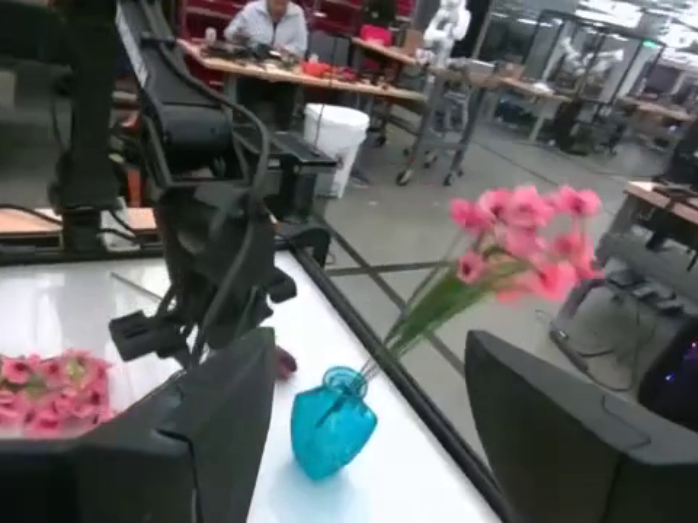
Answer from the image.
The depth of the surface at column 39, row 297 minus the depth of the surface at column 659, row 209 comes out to -177 cm.
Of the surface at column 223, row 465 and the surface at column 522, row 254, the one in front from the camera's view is the surface at column 223, row 465.
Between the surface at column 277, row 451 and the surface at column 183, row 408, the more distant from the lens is the surface at column 277, row 451.
